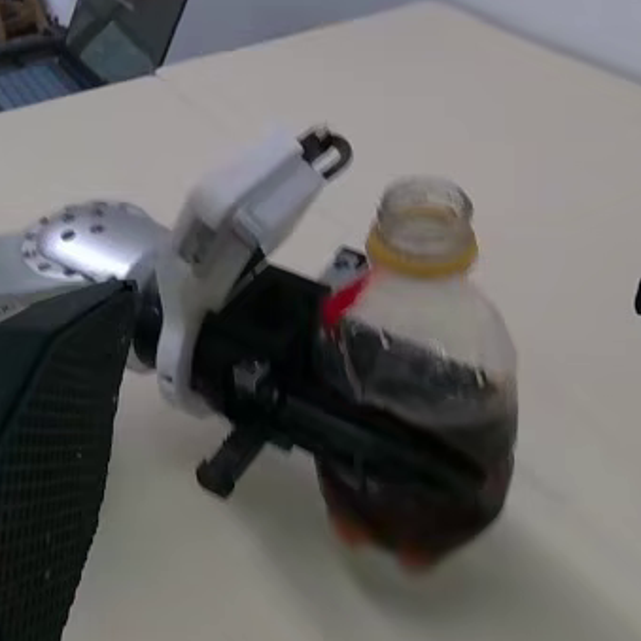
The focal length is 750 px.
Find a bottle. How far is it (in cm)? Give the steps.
Pixel: (413, 345)
Endpoints: (322, 375), (515, 371)
Size in the image = √((515 − 322)² + (375 − 371)²) = 193 px
Real size ≈ 6.5 cm
Depth = focal length × real size / size in the image = 750 × 6.5 / 193 = 25.3 cm
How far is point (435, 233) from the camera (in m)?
0.235
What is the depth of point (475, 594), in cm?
31.5
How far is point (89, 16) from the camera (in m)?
1.137
